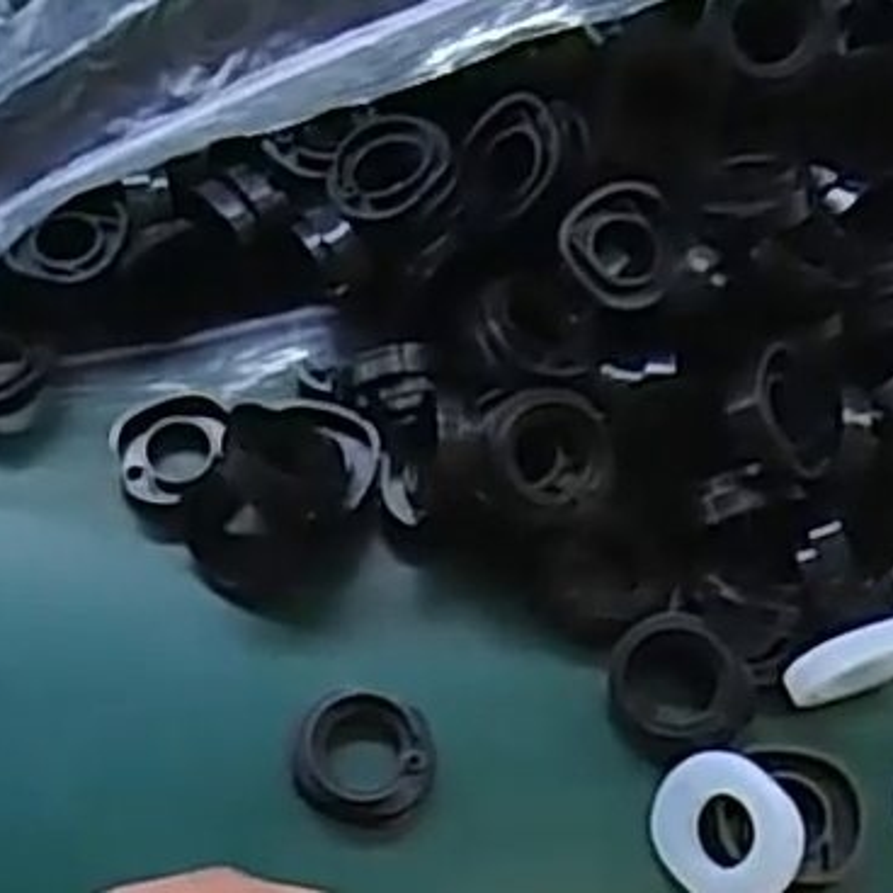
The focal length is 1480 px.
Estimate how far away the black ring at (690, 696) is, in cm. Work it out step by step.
Edge pixels: (664, 611), (664, 763)
Actual size ~ 2.9 cm
Size in pixels = 763 - 611 = 152 px
Depth = focal length * actual size / size in pixels = 1480 * 2.9 / 152 = 28.2 cm
